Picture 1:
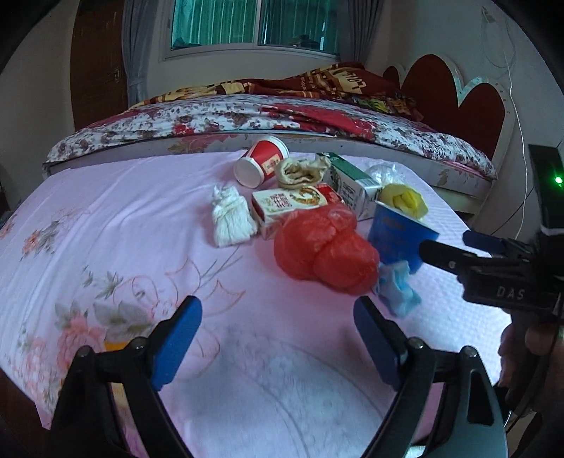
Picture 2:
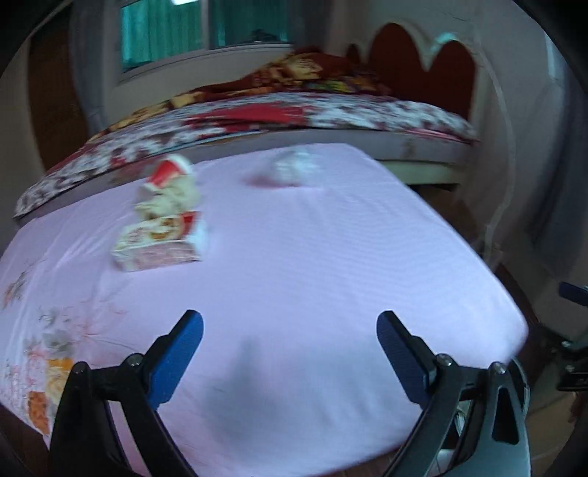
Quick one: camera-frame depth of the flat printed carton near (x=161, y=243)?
Roughly 21.4 centimetres.
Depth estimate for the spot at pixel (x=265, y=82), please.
That's 113.4 centimetres.
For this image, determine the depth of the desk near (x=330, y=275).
About 21.2 centimetres.
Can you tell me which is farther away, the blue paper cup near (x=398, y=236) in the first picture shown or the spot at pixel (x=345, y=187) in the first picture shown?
The spot at pixel (x=345, y=187) in the first picture shown is the farther one.
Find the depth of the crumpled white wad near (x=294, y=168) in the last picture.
Its depth is about 31.9 centimetres.
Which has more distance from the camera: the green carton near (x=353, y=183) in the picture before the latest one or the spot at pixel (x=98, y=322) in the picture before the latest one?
The green carton near (x=353, y=183) in the picture before the latest one is farther.
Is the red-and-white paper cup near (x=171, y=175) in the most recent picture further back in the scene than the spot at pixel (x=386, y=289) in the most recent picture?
yes
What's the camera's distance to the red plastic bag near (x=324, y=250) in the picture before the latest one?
About 18.1 centimetres.
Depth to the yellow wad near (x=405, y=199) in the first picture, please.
Close to 22.1 centimetres.
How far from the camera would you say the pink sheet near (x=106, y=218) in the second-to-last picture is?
Maybe 25.5 centimetres.
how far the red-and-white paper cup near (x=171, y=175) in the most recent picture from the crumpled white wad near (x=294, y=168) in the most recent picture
roughly 19.7 centimetres
